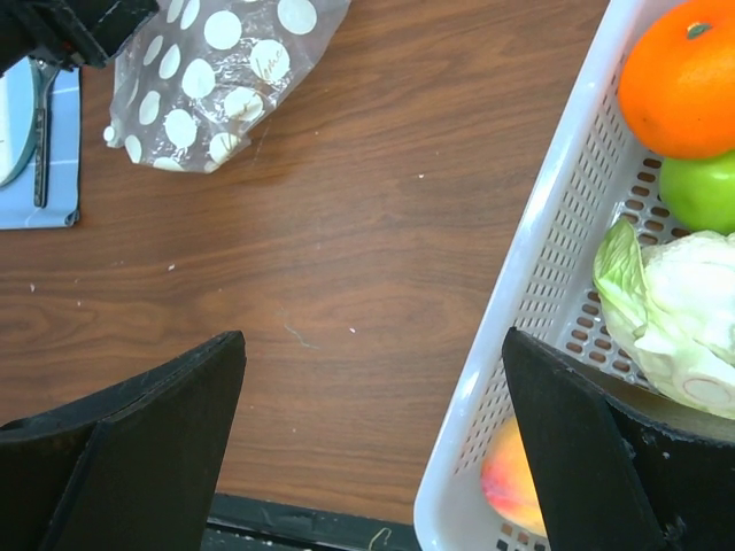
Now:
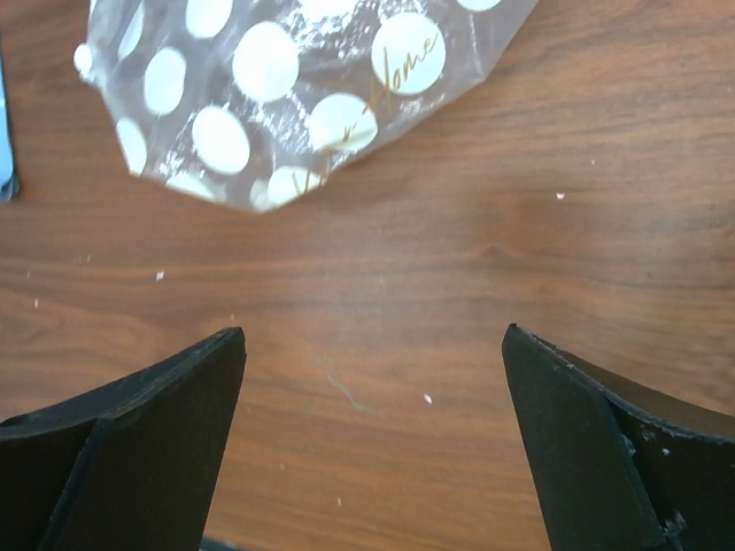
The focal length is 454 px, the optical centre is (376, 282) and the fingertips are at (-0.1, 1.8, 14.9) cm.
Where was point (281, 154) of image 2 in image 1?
[213, 125]
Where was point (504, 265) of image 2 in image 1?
[392, 224]
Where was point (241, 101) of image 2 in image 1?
[188, 101]
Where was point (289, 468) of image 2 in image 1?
[257, 408]
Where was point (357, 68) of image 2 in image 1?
[245, 72]
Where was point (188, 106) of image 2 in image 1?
[162, 114]
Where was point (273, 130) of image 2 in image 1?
[207, 113]
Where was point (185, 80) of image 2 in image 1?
[159, 102]
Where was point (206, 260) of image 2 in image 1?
[202, 250]
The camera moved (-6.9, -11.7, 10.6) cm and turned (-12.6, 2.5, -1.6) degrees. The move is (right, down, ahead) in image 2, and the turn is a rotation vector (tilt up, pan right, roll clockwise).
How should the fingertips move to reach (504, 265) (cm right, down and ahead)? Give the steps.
Match in image 1: (392, 224)
Lens distortion: small
Without the rotation = (392, 224) rotated by (12.6, -2.5, 1.6) degrees = (376, 118)
Shift in y = 118 − 265 = -147 px
Pixels from centre = 118 − 282 = -164 px
Depth = (focal length × move down − pixels from centre × move ahead) / shift = (454 × (-11.7) − (-164) × 10.6) / (-147) = (-5311.8 − (-1738.4)) / (-147) = -3573.4 / (-147) = 24.3 cm
Right of the camera = (x − centre x) × depth / focal length = (504 − 376) × 24.3 / 454 = 6.9 cm
Down from the camera = (y − centre y) × depth / focal length = (265 − 282) × 24.3 / 454 = -0.9 cm
Offset = (right, down, depth) − fingertips = (6.9, -0.9, 24.3) − (-0.1, 1.8, 14.9) = (7.0, -2.7, 9.4) cm
Between the fingers? no
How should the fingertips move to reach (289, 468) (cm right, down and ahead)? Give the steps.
Match in image 1: (257, 408)
Lens distortion: small
Without the rotation = (257, 408) rotated by (12.6, -2.5, 1.6) degrees = (238, 302)
Shift in y = 302 − 468 = -166 px
Pixels from centre = 302 − 282 = 20 px
Depth = (focal length × move down − pixels from centre × move ahead) / shift = (454 × (-11.7) − 20 × 10.6) / (-166) = (-5311.8 − 212) / (-166) = -5523.8 / (-166) = 33.3 cm
Right of the camera ≈ -6.4 cm
Down from the camera ≈ 13.8 cm
Offset = (right, down, depth) − fingertips = (-6.4, 13.8, 33.3) − (-0.1, 1.8, 14.9) = (-6.3, 12.0, 18.4) cm
Between the fingers? no
